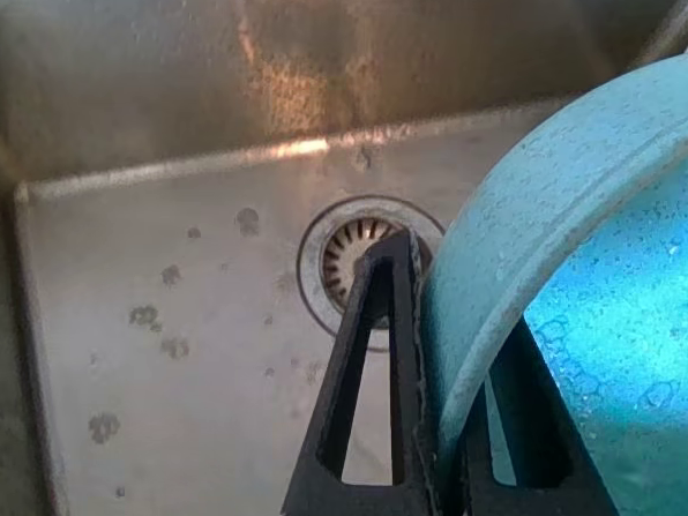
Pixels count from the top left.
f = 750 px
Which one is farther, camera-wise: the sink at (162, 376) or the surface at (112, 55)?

sink at (162, 376)

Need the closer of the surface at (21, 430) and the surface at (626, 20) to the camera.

surface at (21, 430)

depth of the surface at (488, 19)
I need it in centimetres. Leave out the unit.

47.7

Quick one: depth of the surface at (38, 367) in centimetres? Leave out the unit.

47.9

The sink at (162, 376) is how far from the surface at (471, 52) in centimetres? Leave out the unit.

29.5

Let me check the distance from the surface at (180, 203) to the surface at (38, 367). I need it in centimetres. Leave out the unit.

14.4

